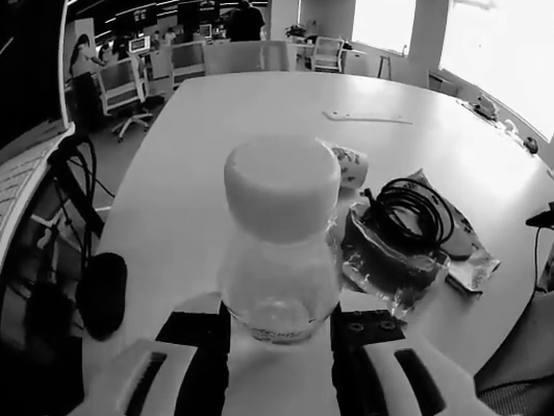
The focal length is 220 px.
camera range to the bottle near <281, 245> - 6.2 centimeters
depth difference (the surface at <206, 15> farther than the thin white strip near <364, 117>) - 156.6 centimeters
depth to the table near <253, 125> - 45.6 centimeters
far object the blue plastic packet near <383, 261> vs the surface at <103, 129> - the surface at <103, 129>
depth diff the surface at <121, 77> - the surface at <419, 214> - 129.7 centimeters
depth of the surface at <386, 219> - 24.6 centimeters
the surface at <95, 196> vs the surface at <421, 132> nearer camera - the surface at <421, 132>
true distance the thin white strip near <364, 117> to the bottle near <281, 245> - 58.1 centimeters
